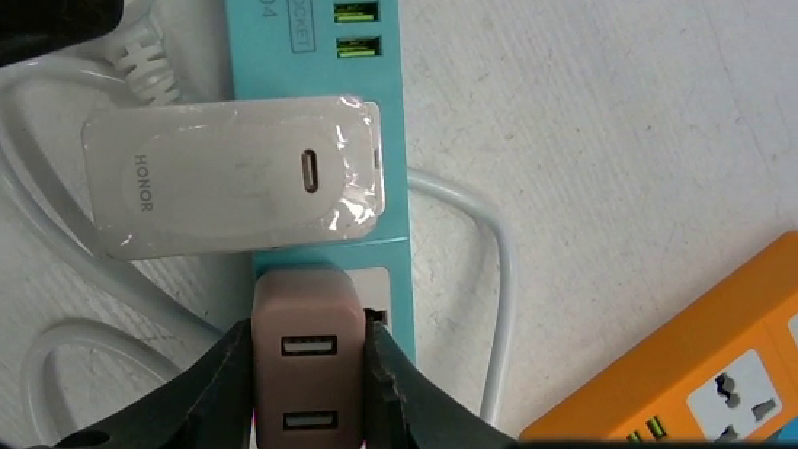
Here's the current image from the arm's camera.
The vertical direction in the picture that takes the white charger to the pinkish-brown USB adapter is down.
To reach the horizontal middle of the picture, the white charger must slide right.
